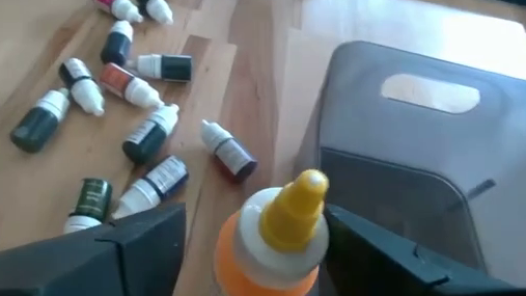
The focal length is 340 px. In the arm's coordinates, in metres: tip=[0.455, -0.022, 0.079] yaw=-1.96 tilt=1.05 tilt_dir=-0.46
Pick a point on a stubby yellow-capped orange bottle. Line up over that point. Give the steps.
Stubby yellow-capped orange bottle: pixel (266, 252)
Where the gripper would land: (257, 216)
Error right in the picture ≈ -0.001 m
Error up in the picture ≈ -0.018 m
Picture right, in the arm's axes = (cos(yaw), sin(yaw)) = (cos(-1.96), sin(-1.96)) = (-0.379, -0.925)
Picture up, in the arm's axes = (-sin(yaw), cos(yaw)) = (0.925, -0.379)
Move = error right × picture right + error up × picture up = -0.001 × (-0.379, -0.925) + (-0.018) × (0.925, -0.379) = (-0.016, 0.008) m
New position = tip + move = (0.455, -0.022) + (-0.016, 0.008) = (0.439, -0.014) m
Distance to move = √((-0.016)² + 0.008²) = 0.018 m
Lined up before moving (within 0.02 m)? 0.018 < 0.02, so yes
